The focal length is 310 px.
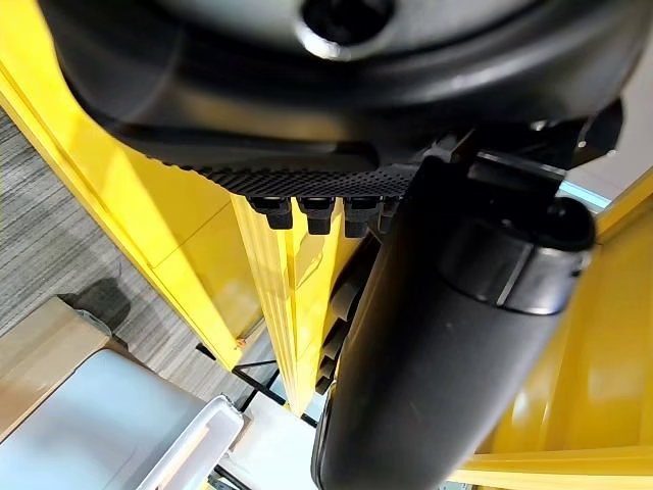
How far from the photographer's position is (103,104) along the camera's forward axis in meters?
0.049

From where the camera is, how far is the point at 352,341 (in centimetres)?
7.4

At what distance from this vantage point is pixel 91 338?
0.629 metres

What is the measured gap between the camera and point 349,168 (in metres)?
0.063

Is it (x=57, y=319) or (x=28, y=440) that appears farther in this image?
(x=57, y=319)

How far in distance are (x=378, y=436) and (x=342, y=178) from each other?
66 millimetres

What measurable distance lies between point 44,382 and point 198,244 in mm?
380

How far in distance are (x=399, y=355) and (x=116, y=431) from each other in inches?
27.59

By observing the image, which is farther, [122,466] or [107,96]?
[122,466]

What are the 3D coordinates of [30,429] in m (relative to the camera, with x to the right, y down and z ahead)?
(-0.550, 0.305, 0.535)

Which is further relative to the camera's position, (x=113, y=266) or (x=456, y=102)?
(x=113, y=266)

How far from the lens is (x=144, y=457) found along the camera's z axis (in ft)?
1.739

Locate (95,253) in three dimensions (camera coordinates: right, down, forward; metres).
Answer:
(-0.560, -0.007, 0.707)

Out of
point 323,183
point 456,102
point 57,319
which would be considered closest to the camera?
point 456,102

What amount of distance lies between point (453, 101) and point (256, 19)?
0.027 metres

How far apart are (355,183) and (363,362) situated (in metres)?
0.051

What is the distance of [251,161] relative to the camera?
61 mm

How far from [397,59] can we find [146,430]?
71.0 cm

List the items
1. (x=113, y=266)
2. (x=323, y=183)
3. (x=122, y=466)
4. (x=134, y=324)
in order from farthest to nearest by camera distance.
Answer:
(x=134, y=324) → (x=113, y=266) → (x=122, y=466) → (x=323, y=183)

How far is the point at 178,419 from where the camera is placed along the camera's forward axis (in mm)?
568

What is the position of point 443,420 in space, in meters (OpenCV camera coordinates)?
(0.021, 0.033, 0.063)

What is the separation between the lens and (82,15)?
0.038 m

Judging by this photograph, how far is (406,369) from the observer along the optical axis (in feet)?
0.198
